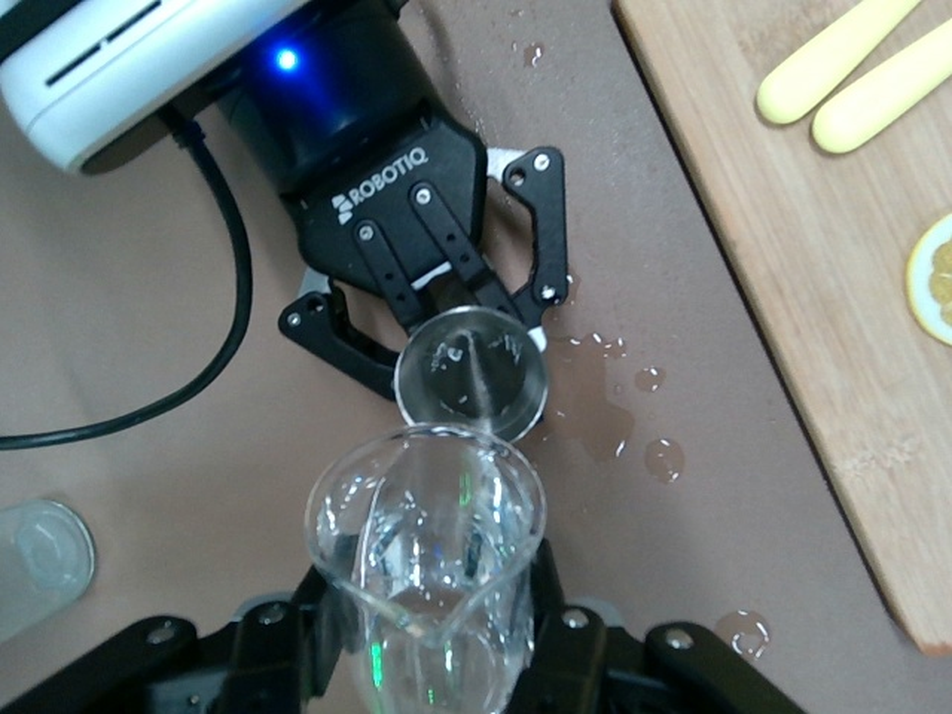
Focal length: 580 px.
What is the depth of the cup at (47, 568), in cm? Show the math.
True span ≈ 6.9 cm
Edge pixels: (47, 500), (47, 616)
Span in the image = 616 - 500 = 116 px
Depth = focal length * true span / span in the image = 580 * 6.9 / 116 = 34.5 cm
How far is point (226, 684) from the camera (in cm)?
8.9
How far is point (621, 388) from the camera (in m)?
0.283
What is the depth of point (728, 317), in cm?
26.8
